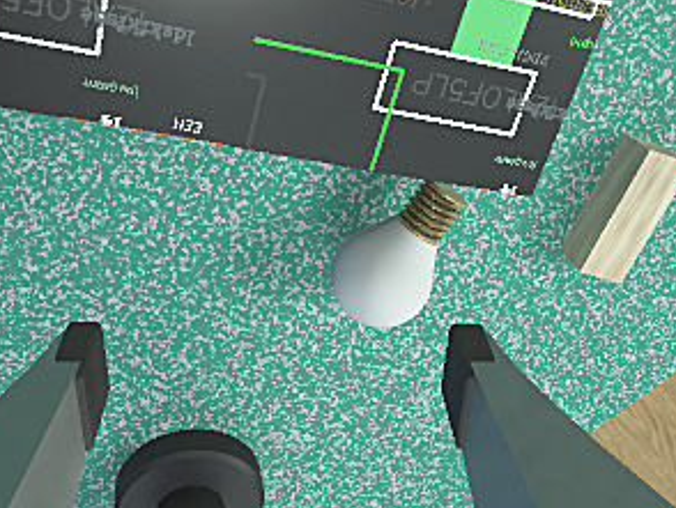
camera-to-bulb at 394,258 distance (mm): 369
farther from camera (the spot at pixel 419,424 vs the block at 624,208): spot at pixel 419,424
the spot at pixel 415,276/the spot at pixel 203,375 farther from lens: spot at pixel 203,375
